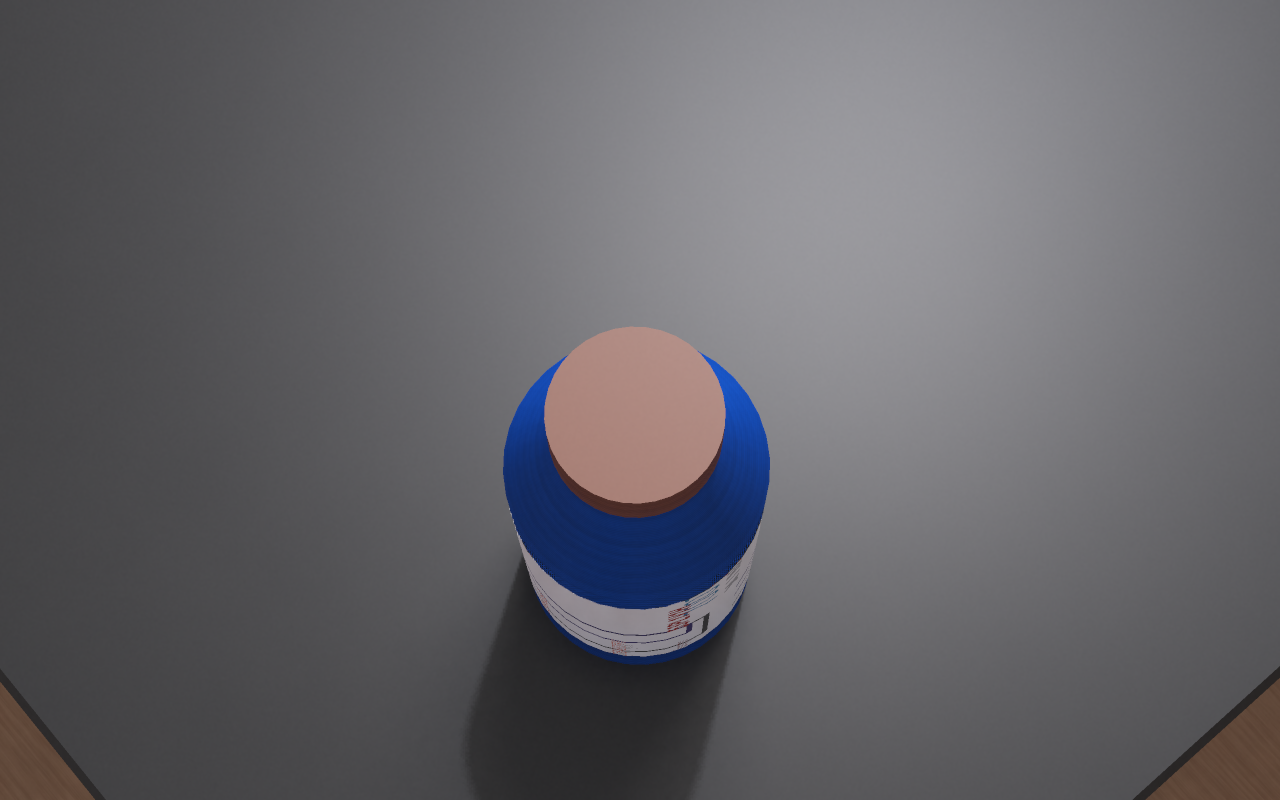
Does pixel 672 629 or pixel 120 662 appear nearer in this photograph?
pixel 672 629

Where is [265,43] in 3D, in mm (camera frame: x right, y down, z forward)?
(-86, -82, 578)

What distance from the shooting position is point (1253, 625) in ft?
1.793

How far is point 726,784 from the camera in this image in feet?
1.769

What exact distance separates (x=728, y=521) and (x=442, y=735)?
0.408ft

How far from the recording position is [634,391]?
1.367 ft

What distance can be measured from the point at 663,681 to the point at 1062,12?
0.179 m

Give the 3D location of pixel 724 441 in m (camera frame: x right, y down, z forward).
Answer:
(0.015, 0.007, 0.436)

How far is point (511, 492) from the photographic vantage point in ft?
1.486

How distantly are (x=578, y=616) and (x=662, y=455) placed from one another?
8.8cm

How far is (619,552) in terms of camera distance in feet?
1.441

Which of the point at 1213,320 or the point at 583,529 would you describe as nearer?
the point at 583,529

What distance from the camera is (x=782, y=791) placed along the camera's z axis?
539 mm

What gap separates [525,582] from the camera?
0.549 meters

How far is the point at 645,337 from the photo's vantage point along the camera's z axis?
1.373 ft

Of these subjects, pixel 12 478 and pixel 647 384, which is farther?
pixel 12 478

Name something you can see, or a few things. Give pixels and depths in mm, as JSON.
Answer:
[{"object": "bottle", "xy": [637, 494], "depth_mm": 413}]
